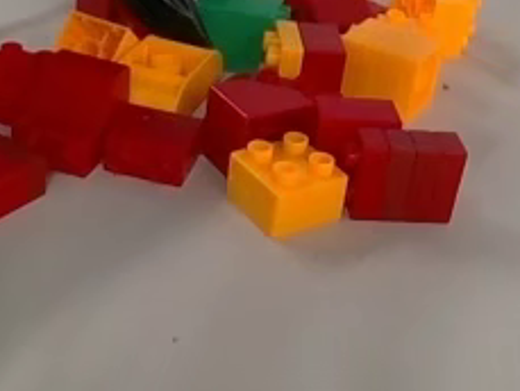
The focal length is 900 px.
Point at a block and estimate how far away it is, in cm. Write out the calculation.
Position in the image: (287, 185)
Edges: (229, 201), (338, 167)
Span in the image = √((338 - 229)² + (201 - 167)²) = 114 px
Physical span ≈ 4.2 cm
Distance = focal length · physical span / span in the image = 900 · 4.2 / 114 = 33.2 cm
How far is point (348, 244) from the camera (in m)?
0.322
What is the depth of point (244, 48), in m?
0.413
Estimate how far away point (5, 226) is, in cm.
30.9
